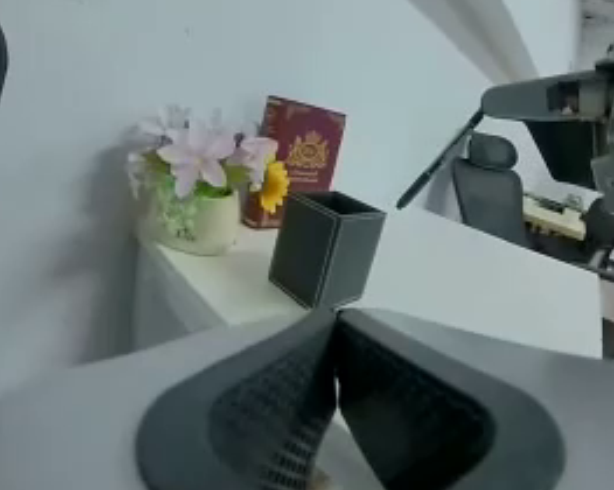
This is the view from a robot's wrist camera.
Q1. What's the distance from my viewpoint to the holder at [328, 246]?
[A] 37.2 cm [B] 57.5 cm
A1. [A] 37.2 cm

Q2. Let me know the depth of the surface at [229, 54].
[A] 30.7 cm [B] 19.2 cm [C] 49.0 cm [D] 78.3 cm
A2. [C] 49.0 cm

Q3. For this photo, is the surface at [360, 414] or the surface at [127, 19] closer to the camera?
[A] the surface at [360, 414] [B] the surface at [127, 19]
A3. [A] the surface at [360, 414]

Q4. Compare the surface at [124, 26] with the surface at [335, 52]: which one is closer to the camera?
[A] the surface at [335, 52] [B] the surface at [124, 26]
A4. [B] the surface at [124, 26]

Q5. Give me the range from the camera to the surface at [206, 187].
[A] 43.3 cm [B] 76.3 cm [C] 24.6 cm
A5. [A] 43.3 cm

